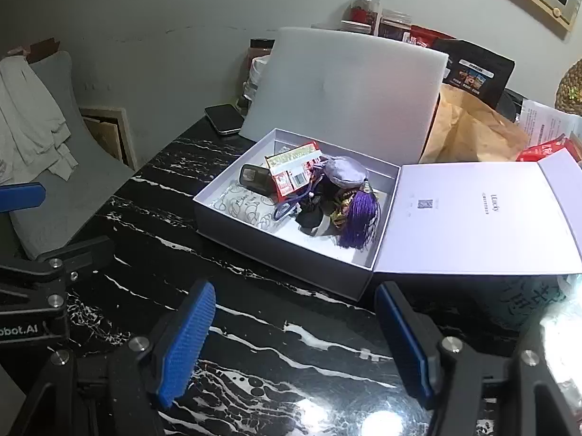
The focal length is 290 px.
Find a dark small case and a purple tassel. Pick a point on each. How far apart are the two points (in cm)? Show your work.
Dark small case: at (255, 178), depth ≈ 37.9 cm
Purple tassel: at (362, 221), depth ≈ 36.5 cm
Difference across the image ≈ 14.7 cm
Depth difference = 37.9 − 36.5 = 1.4 cm
Total distance = √(difference across the image² + depth difference²) = √(14.7² + 1.4²) = 14.8 cm
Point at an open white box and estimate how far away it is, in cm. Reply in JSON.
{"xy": [287, 259], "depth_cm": 32.5}
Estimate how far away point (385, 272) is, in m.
0.273
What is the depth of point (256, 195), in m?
0.376
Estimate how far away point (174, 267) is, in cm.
33.2
